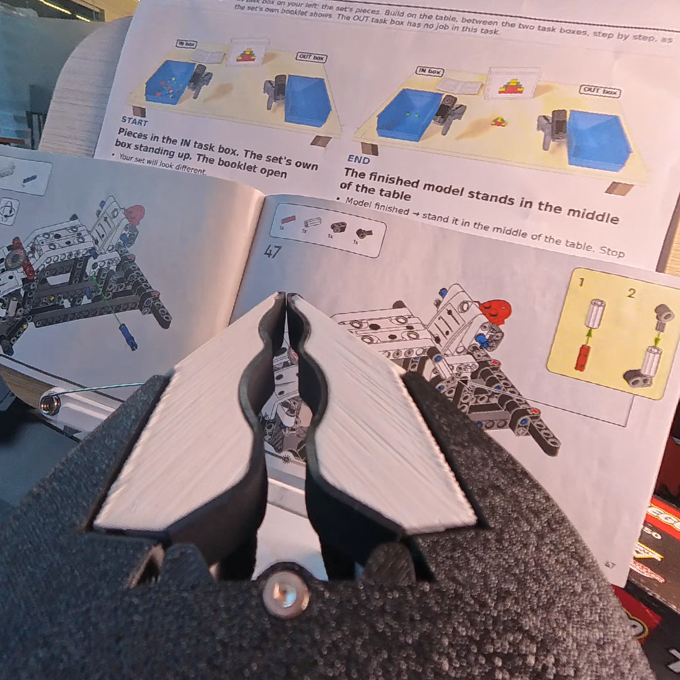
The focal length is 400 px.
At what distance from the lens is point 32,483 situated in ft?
1.057

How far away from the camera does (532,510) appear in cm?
7.2

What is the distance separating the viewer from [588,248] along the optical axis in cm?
18.6

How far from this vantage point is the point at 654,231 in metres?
0.185

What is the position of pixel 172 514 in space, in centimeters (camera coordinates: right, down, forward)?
(-2.8, 2.8, 6.2)

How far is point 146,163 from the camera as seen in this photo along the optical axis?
0.207 m

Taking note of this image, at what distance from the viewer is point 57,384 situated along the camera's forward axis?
19.5cm

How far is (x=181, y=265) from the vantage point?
19.1cm

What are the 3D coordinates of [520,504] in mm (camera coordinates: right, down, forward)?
(29, 27, 72)

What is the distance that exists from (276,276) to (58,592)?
15.4cm

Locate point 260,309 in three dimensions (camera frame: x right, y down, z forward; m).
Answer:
(-0.026, -0.010, 0.120)

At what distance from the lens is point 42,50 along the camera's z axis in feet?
12.983

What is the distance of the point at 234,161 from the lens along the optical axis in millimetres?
203

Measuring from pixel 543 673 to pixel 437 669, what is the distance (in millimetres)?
12
